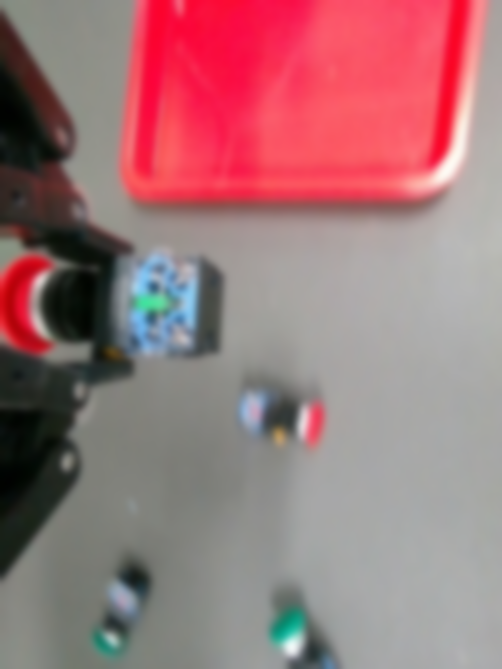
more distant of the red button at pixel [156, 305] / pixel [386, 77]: pixel [386, 77]
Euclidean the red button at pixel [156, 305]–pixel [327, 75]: 353 millimetres
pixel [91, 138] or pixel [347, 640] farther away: pixel [91, 138]
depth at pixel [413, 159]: 351 millimetres
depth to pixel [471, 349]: 337 millimetres
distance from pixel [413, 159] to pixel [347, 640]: 437 millimetres
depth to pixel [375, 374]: 364 millimetres
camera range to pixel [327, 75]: 379 millimetres
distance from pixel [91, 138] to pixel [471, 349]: 470 millimetres
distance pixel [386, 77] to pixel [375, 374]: 267 millimetres
